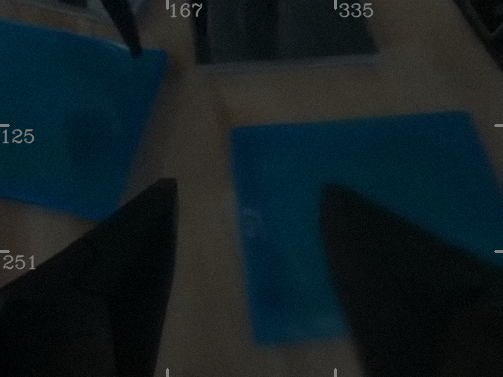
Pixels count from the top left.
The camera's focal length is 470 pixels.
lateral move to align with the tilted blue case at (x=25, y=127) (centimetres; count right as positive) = -14
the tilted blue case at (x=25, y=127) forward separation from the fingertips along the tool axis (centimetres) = 21
